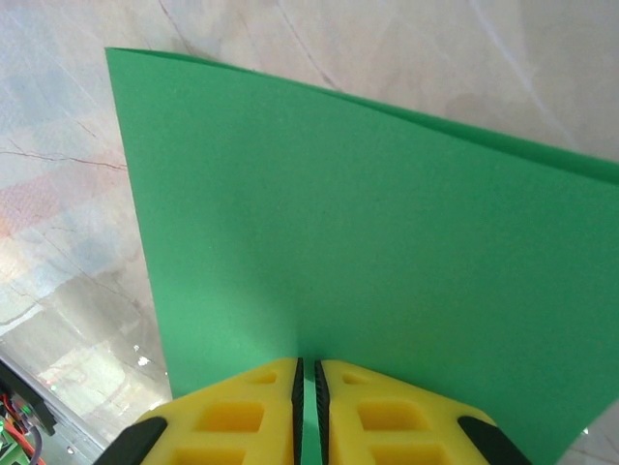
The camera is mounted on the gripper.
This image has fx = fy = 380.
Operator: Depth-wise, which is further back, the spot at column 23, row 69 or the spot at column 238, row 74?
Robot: spot at column 23, row 69
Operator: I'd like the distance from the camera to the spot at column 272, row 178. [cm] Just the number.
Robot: 6.9
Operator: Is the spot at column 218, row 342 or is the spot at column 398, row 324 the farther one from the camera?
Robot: spot at column 218, row 342
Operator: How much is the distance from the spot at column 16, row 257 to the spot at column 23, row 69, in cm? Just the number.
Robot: 12.2
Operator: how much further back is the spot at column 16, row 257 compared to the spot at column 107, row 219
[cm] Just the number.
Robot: 7.0
